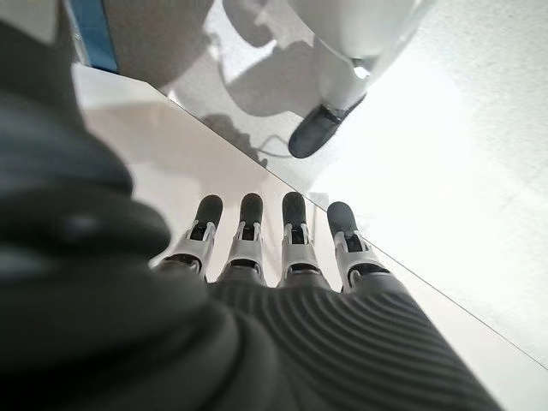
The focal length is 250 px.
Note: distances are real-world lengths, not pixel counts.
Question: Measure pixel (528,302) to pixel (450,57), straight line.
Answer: Roughly 49.4 centimeters

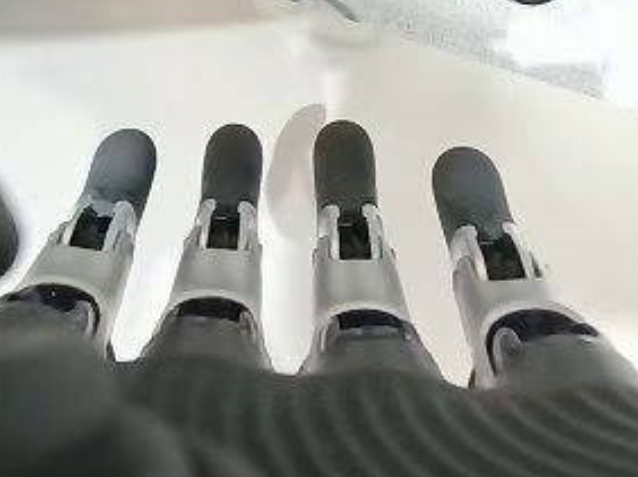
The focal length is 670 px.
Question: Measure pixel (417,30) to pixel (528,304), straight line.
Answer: Roughly 49.8 centimeters

